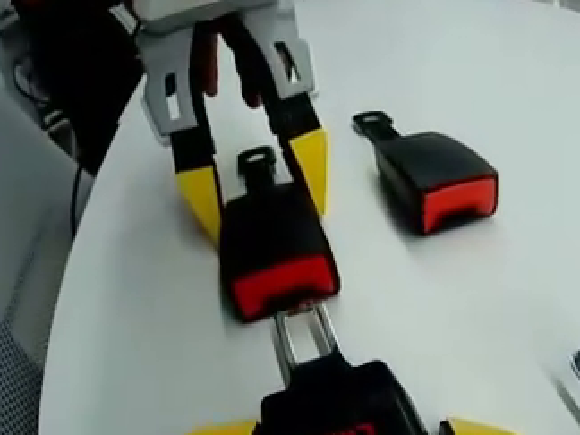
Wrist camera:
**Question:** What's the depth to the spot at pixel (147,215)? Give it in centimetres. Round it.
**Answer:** The spot at pixel (147,215) sits about 27 cm away.

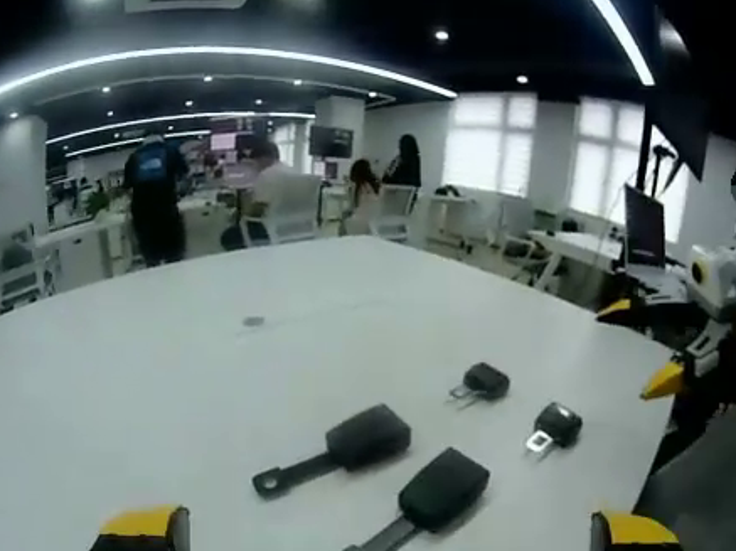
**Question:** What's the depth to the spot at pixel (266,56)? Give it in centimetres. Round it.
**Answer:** The spot at pixel (266,56) sits about 411 cm away.

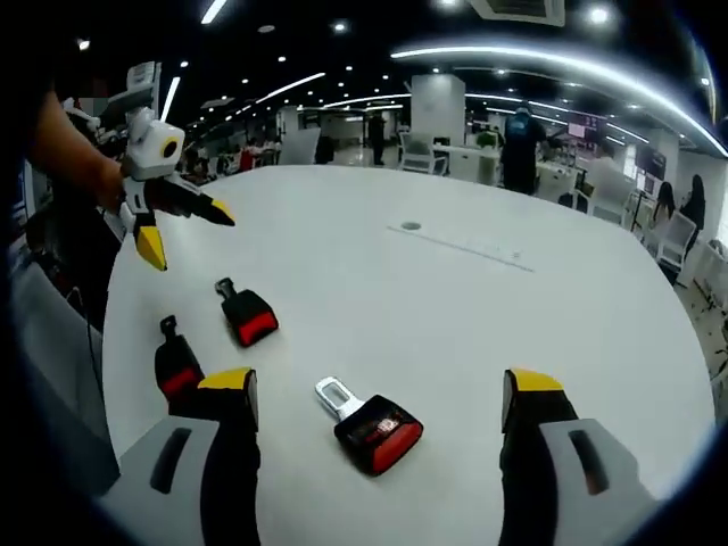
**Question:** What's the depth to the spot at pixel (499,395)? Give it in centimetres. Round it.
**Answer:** The spot at pixel (499,395) sits about 18 cm away.

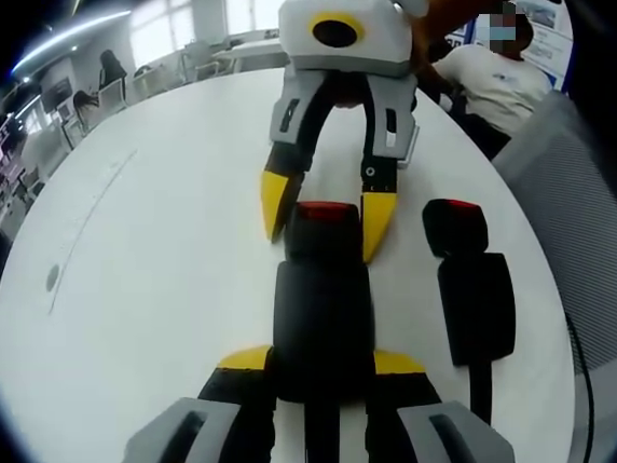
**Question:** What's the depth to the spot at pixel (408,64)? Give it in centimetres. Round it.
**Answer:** The spot at pixel (408,64) sits about 10 cm away.

